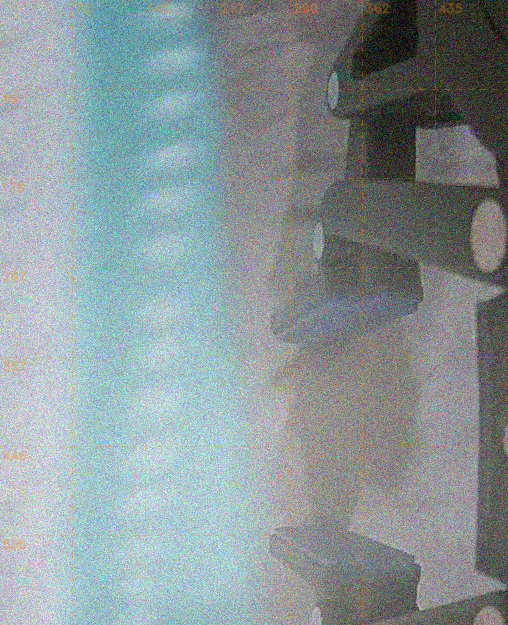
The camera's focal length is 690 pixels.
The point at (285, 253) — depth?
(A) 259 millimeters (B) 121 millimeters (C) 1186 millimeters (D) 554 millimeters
(A) 259 millimeters
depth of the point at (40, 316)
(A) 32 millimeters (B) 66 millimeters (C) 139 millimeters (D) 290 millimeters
(D) 290 millimeters
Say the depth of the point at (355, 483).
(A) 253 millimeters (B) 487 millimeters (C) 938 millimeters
(A) 253 millimeters
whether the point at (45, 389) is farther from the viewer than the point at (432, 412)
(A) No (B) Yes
(B) Yes
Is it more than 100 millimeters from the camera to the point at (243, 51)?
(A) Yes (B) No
(A) Yes
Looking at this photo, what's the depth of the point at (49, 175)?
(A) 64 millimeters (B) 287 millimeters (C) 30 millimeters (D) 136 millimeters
(B) 287 millimeters
